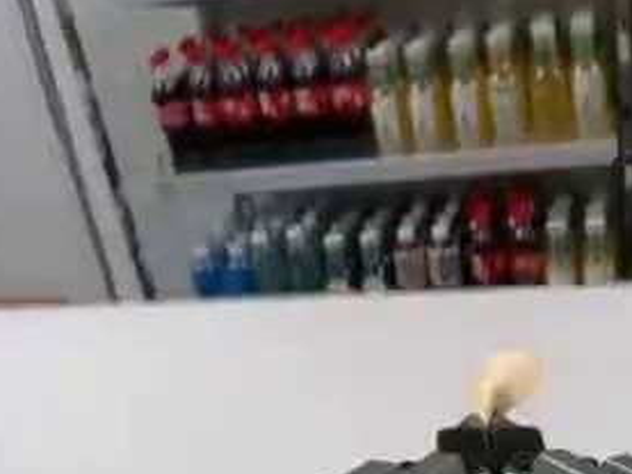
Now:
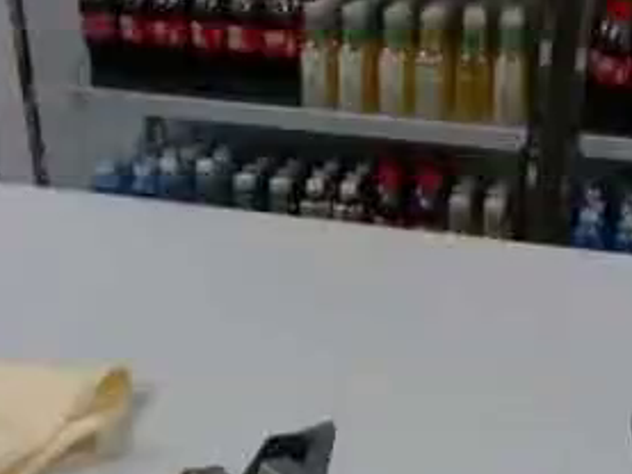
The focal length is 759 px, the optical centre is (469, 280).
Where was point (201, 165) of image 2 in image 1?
[291, 233]
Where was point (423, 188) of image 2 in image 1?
[516, 217]
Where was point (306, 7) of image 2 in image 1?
[368, 56]
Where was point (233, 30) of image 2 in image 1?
[300, 94]
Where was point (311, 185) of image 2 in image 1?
[402, 234]
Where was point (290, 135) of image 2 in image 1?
[374, 187]
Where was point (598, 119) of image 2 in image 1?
out of view
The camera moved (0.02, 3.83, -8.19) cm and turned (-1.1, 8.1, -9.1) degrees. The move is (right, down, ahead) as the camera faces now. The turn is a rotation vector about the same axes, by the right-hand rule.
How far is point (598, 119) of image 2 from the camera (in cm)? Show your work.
Same point in image 1: out of view, so can't triangulate
Depth by eye ≈ 139.7 cm
